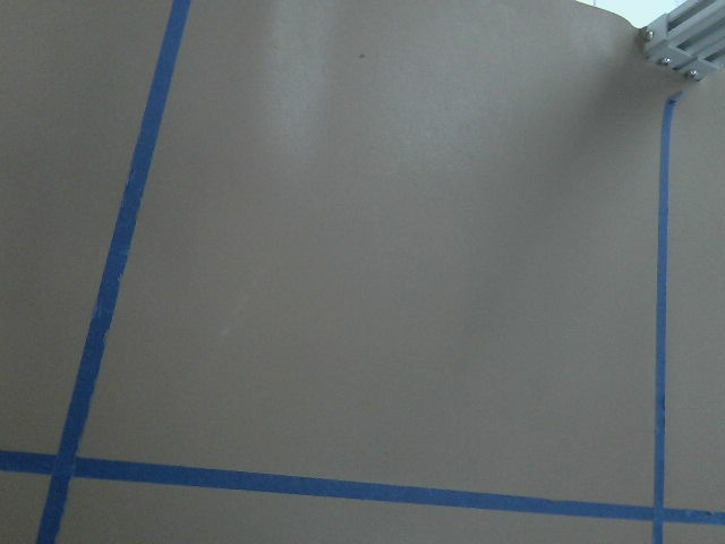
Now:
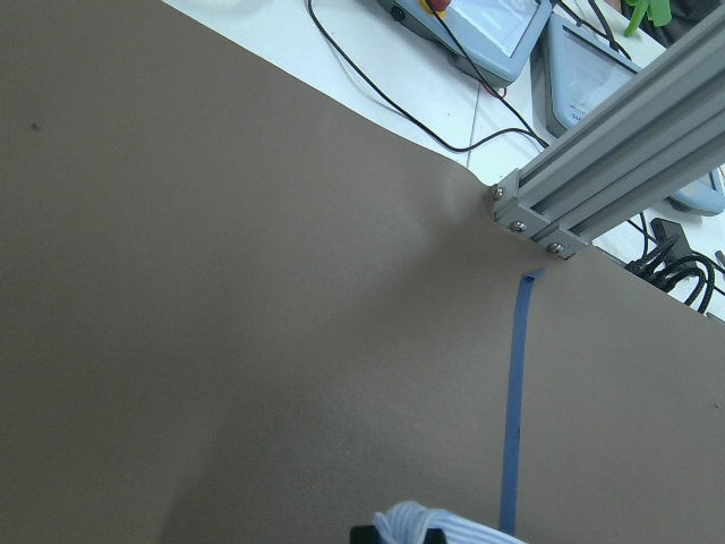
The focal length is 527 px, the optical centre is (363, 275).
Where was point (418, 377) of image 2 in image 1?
[604, 185]
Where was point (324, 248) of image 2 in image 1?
[537, 105]
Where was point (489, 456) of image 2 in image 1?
[649, 229]
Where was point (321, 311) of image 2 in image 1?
[542, 150]
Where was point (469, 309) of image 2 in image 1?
[631, 133]
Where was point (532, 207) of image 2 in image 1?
[678, 46]
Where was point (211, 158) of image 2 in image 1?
[459, 51]
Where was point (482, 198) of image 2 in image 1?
[634, 40]
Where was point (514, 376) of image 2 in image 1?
[663, 176]
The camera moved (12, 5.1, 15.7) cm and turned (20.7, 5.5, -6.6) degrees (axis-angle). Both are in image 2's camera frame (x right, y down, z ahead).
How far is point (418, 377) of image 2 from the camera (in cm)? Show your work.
Same point in image 1: (604, 185)
Lens distortion: small
With the camera's turn undone = (604, 185) rotated by (-20.7, -5.5, 6.6) degrees = (545, 402)
Disparity in x = 545 - 418 = 127 px
Pixels from centre = 545 - 363 = 182 px
Depth = (focal length × move right - pixels from centre × move ahead) / disparity = (527 × 12 - 182 × 15.7) / 127 = (6324 - 2857.4) / 127 = 3466.6 / 127 = 27.3 cm
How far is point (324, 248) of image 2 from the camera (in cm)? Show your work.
Same point in image 1: (537, 105)
Lens distortion: small
With the camera's turn undone = (537, 105) rotated by (-20.7, -5.5, 6.6) degrees = (483, 319)
Disparity in x = 483 - 324 = 159 px
Pixels from centre = 483 - 363 = 120 px
Depth = (focal length × move right - pixels from centre × move ahead) / disparity = (527 × 12 - 120 × 15.7) / 159 = (6324 - 1884) / 159 = 4440 / 159 = 27.9 cm
